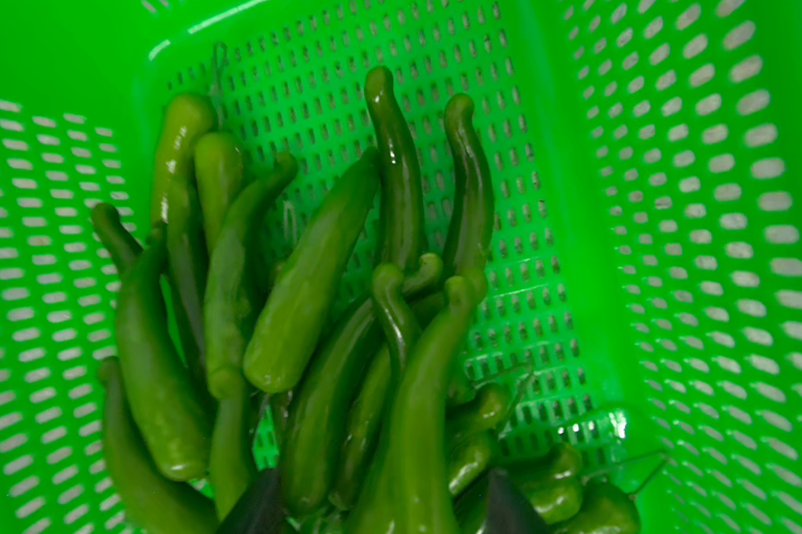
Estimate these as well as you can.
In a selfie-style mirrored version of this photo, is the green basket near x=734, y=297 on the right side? no
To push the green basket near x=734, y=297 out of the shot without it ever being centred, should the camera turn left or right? left
